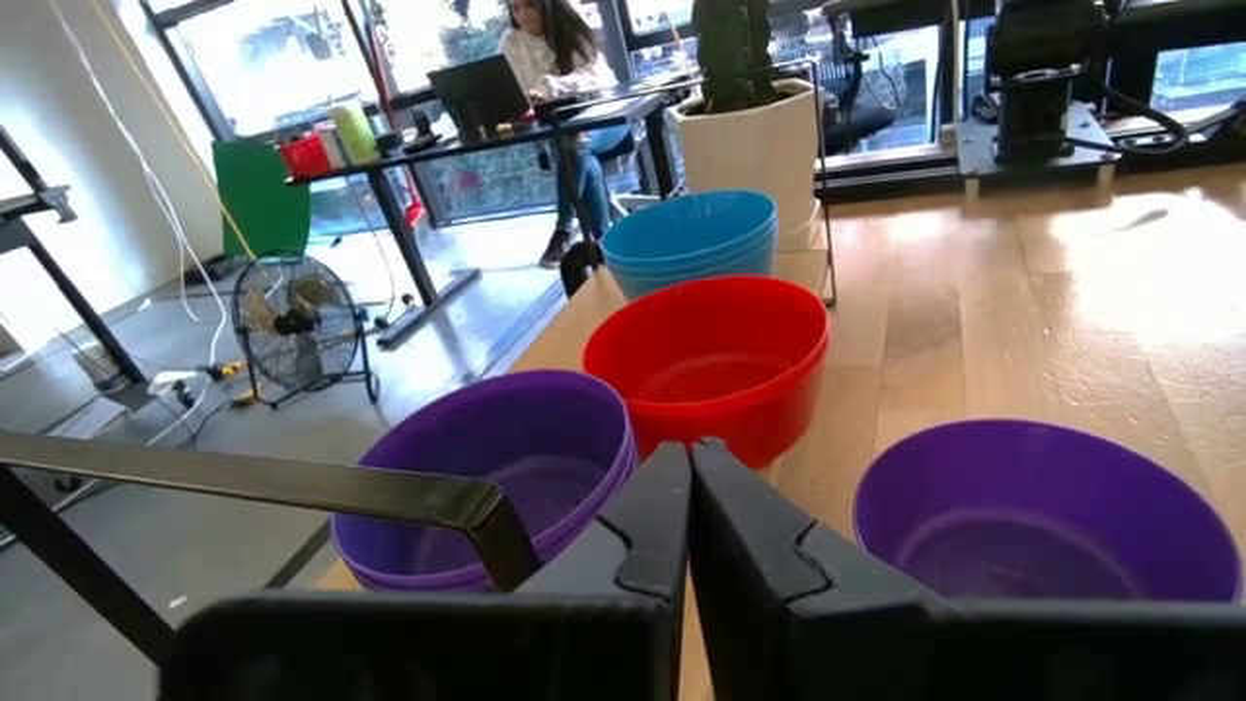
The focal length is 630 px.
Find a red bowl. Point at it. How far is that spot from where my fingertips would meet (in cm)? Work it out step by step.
Where the fingertips would meet: at (687, 467), depth ~ 11.0 cm
Red bowl: at (707, 351), depth ~ 37.3 cm
Ahead = object depth - fingertip depth = 37.3 - 11.0 = 26.3 cm
Right of the fingertips ~ 3.6 cm
Down from the fingertips ~ -2.2 cm
Distance = sqrt(ahead**2 + right**2 + down**2) = sqrt(26.3**2 + 3.6**2 + (-2.2)**2) = 26.6 cm
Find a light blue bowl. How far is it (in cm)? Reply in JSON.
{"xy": [764, 256], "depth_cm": 40.1}
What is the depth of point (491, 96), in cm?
238.1
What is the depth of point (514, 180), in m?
3.775
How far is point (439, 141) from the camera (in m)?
2.443
